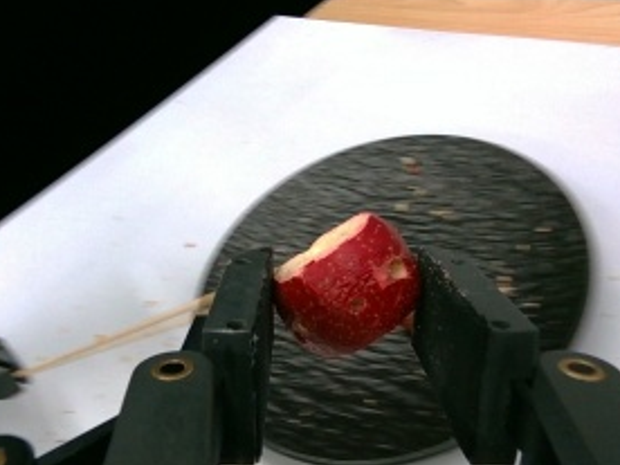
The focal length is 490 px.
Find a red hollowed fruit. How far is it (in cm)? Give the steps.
Location: (347, 284)
Edge pixels: (288, 328), (407, 248)
Size in the image = sqrt((407 - 288)^2 + (328 - 248)^2) = 143 px
Physical size ≈ 2.7 cm
Depth = focal length * physical size / size in the image = 490 * 2.7 / 143 = 9.3 cm
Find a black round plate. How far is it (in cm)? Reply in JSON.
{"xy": [470, 201], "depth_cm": 27.1}
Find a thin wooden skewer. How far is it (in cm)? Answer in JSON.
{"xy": [129, 333], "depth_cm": 33.0}
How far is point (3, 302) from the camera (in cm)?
41.9
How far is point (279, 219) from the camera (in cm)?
32.0
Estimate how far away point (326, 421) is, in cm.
21.4
